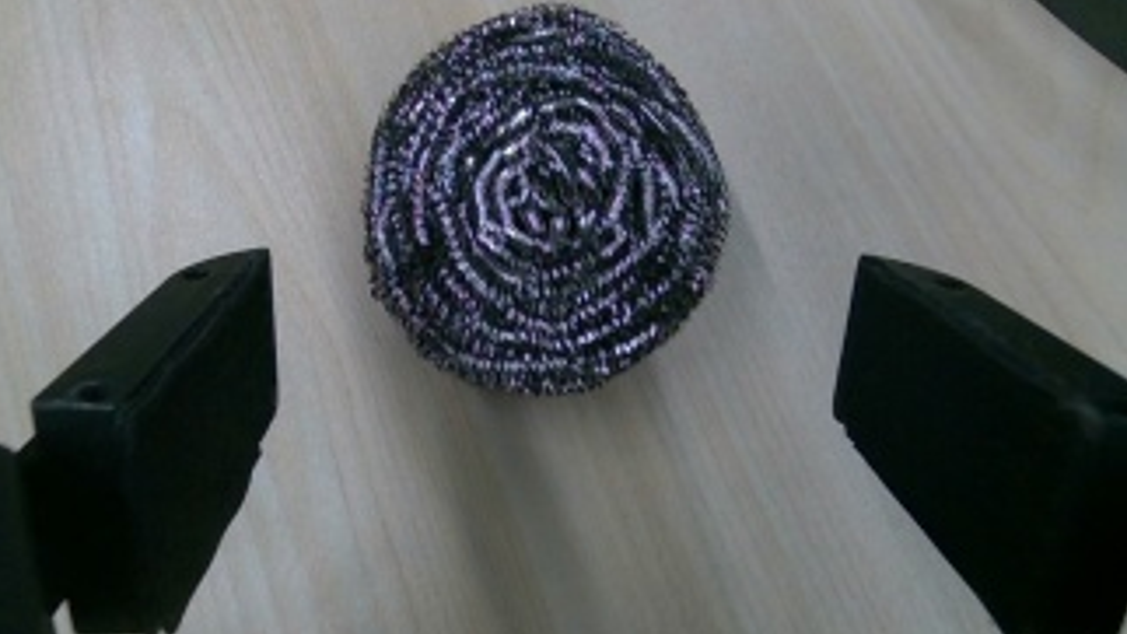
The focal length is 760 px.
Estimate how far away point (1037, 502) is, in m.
0.067
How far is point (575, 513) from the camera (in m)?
0.143
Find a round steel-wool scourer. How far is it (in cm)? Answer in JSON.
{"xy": [547, 204], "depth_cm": 11.5}
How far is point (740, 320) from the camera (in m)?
0.148
